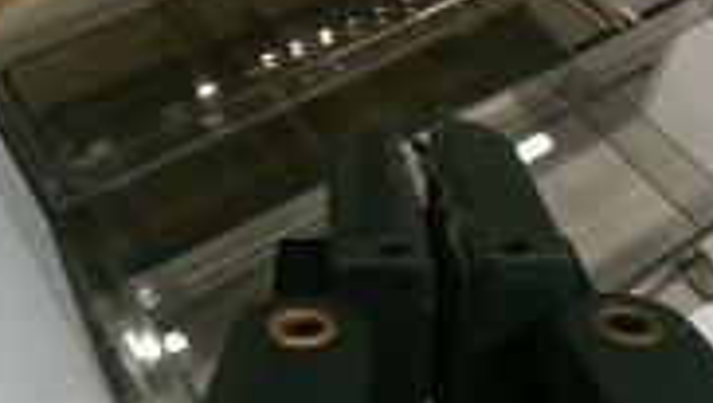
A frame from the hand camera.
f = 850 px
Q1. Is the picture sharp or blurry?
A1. Rather blurry and soft

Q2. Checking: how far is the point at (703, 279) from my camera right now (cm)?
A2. 20.7 centimeters

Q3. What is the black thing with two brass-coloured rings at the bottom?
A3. A robot gripper

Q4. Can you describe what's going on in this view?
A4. A dark two-fingered gripper reaches in from the bottom of the frame, with its fingers close together. Beyond it is a clear, see-through plastic structure with shiny edges and several bright reflections. Pale surfaces show at the left and right sides.

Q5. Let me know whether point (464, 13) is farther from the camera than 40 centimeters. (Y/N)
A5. N

